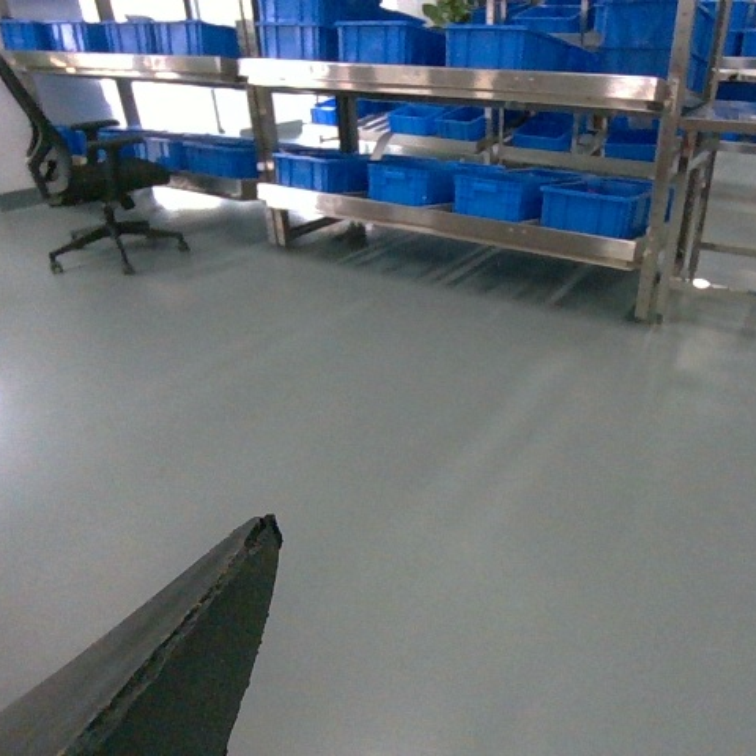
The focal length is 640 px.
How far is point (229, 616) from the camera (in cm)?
8.2
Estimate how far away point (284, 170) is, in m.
2.932
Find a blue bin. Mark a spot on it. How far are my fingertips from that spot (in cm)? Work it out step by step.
Where the fingertips would meet: at (530, 535), depth ≈ 10.1 cm
Blue bin: at (572, 208), depth ≈ 233.3 cm
Forward = object depth − fingertip depth = 233.3 − 10.1 = 223.2 cm
Right of the fingertips ≈ 35.3 cm
Down from the fingertips ≈ -69.8 cm
Distance = √(forward² + right² + down²) = √(223.2² + 35.3² + (-69.8)²) = 236.5 cm
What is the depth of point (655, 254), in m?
2.368
